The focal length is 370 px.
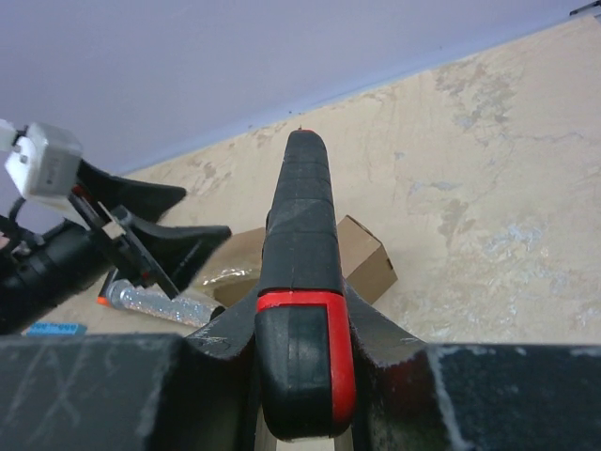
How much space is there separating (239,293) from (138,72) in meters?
0.47

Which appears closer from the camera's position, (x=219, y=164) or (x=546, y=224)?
(x=546, y=224)

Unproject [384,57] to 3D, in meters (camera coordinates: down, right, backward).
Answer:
(-0.315, 0.139, -0.668)

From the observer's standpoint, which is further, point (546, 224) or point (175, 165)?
point (175, 165)

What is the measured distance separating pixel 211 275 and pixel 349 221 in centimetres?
18.6

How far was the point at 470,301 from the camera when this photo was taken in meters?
0.43

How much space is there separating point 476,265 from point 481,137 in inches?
8.12

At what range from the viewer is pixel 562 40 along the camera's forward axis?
1.877ft

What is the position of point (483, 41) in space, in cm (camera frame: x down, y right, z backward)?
(-32.7, 30.3, -63.2)

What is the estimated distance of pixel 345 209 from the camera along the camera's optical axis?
0.57m

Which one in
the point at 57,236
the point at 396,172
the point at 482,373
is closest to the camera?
the point at 482,373

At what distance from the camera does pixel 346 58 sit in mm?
668

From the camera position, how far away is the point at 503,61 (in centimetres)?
59.6

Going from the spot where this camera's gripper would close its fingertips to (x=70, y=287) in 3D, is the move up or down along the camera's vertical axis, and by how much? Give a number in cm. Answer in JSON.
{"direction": "down", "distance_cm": 2.9}

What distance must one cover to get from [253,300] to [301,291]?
27 millimetres

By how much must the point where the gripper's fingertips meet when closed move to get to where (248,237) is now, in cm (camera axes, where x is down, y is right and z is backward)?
(-1.0, -7.5, -32.5)

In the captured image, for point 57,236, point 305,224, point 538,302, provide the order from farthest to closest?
point 538,302 → point 57,236 → point 305,224

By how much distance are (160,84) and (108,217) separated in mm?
474

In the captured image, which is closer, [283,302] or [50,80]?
[283,302]

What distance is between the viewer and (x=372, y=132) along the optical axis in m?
0.63

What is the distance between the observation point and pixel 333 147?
64.3 centimetres

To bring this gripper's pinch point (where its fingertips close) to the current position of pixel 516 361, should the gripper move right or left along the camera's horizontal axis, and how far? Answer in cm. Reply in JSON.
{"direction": "right", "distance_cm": 2.0}

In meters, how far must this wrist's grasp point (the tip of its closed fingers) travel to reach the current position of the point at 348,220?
0.28

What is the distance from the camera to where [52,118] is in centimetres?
76.3

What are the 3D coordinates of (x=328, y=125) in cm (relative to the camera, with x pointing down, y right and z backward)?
(-19.4, 3.7, -67.7)

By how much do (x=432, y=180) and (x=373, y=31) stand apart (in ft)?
0.96

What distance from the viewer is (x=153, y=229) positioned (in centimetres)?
29.4
